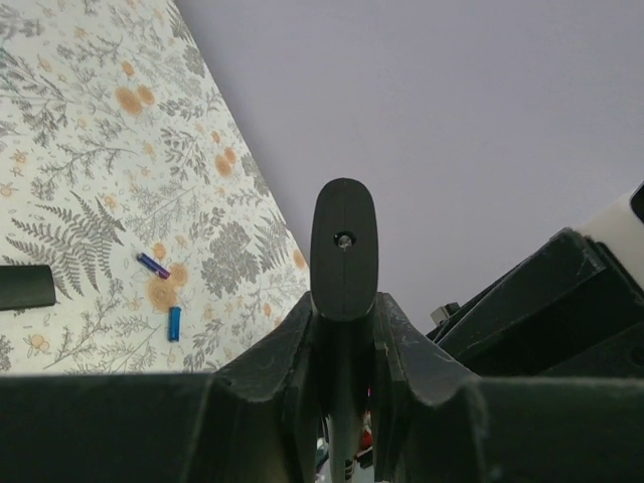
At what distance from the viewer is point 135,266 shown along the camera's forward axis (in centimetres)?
51.6

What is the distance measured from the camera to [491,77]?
0.694 meters

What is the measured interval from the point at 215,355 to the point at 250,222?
0.256 metres

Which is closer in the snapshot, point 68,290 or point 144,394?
point 144,394

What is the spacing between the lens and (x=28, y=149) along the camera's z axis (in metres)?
0.450

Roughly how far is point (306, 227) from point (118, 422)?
862 mm

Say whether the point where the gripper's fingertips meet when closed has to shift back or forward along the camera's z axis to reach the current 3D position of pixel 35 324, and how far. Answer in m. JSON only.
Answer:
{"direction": "forward", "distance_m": 0.251}

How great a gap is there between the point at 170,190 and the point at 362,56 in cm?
39.8

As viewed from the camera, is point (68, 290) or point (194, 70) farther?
point (194, 70)

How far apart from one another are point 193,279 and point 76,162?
0.637 feet

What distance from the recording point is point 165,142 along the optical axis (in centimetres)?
63.6

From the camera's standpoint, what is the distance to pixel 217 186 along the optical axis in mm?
711

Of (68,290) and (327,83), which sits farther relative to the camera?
(327,83)

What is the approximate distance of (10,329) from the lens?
1.254ft

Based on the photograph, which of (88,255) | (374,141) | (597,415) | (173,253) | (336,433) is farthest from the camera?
(374,141)

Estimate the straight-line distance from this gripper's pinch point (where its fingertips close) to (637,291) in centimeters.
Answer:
12.0

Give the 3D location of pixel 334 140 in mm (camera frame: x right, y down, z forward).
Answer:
(25, -189, 814)

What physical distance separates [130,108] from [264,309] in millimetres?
349

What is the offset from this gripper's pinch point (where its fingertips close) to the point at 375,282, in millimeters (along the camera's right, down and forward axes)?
(1, -12, -57)

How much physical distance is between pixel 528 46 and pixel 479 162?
197mm

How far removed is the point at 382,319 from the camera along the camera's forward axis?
110mm

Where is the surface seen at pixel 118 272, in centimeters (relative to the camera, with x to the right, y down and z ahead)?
(-22.3, 3.4, 49.4)

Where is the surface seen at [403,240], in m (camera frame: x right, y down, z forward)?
(0.161, -0.001, 0.845)

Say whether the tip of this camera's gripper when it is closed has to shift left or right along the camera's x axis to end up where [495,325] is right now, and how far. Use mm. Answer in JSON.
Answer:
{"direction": "right", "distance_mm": 62}

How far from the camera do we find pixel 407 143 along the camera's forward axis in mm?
775

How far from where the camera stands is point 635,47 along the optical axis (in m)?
0.615

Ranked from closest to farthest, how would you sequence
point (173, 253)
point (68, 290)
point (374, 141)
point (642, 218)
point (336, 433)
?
point (336, 433) < point (642, 218) < point (68, 290) < point (173, 253) < point (374, 141)
